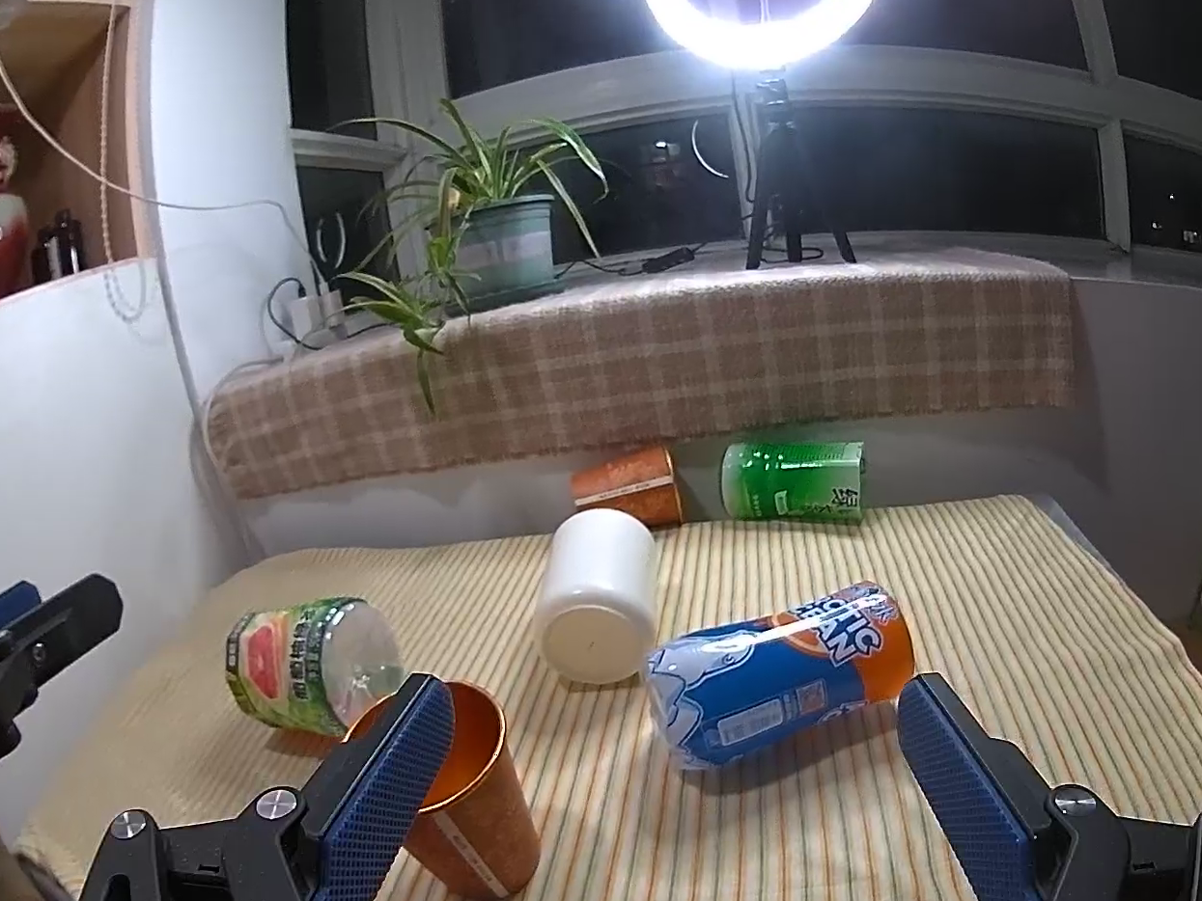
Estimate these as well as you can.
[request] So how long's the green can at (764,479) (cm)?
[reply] 11 centimeters
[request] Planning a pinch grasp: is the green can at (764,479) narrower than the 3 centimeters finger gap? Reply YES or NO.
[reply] NO
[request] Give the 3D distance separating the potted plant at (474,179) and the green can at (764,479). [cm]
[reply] 45 centimeters
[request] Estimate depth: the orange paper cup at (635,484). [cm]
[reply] 48 centimeters
